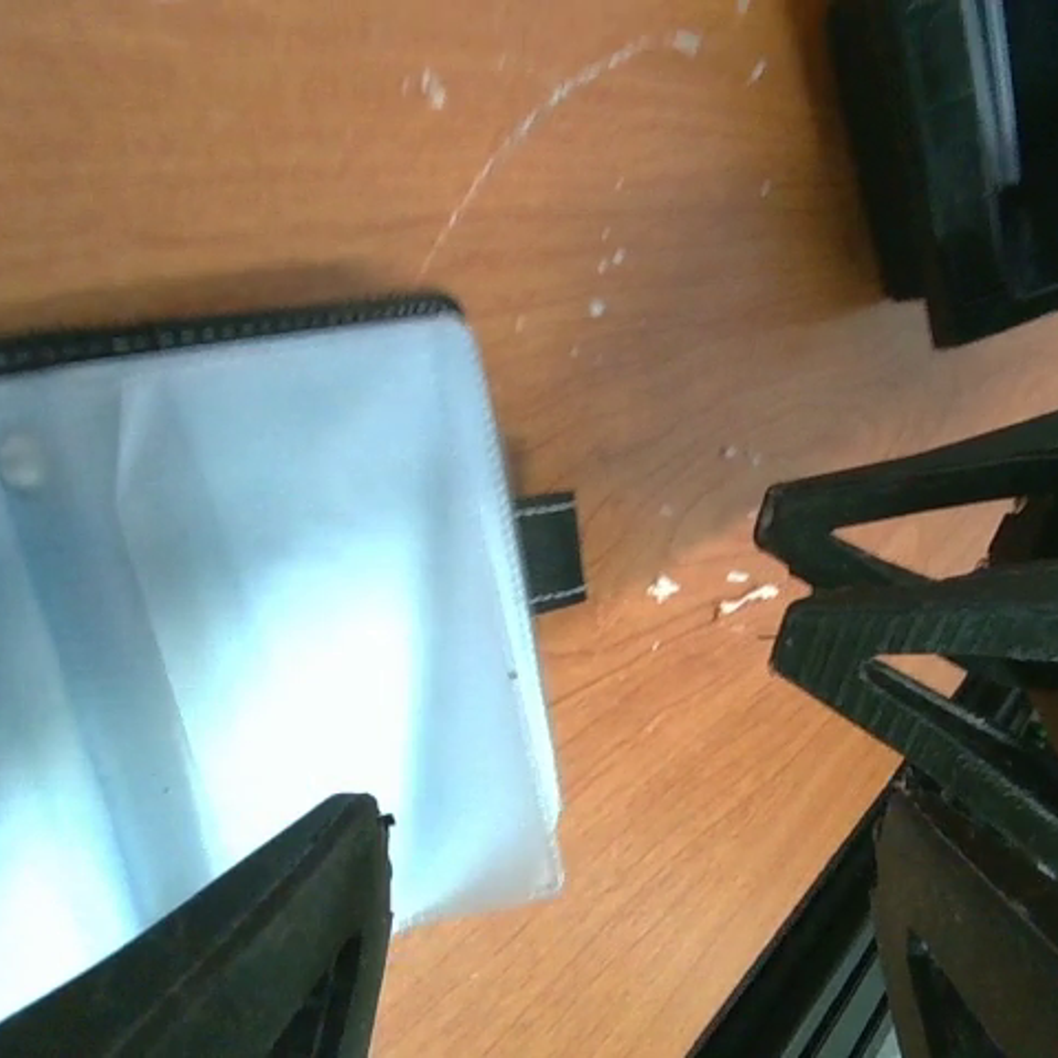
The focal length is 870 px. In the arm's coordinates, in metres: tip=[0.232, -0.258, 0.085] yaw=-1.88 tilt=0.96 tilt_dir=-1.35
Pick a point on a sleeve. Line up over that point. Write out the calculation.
Sleeve: pixel (206, 664)
Where the gripper would land: (334, 757)
Offset right in the picture: about -0.019 m
Offset up in the picture: about 0.016 m
Picture right, in the arm's axes = (cos(yaw), sin(yaw)) = (cos(-1.88), sin(-1.88)) = (-0.304, -0.953)
Picture up, in the arm's axes = (-sin(yaw), cos(yaw)) = (0.953, -0.304)
Move = offset right * picture right + offset up * picture up = -0.019 * (-0.304, -0.953) + 0.016 * (0.953, -0.304) = (0.021, 0.013) m
Goal = tip + move = (0.232, -0.258) + (0.021, 0.013) = (0.253, -0.245) m
Distance to move = sqrt(0.021^2 + 0.013^2) = 0.025 m
Already lined up (within 0.02 m)? 0.025 >= 0.02, so no
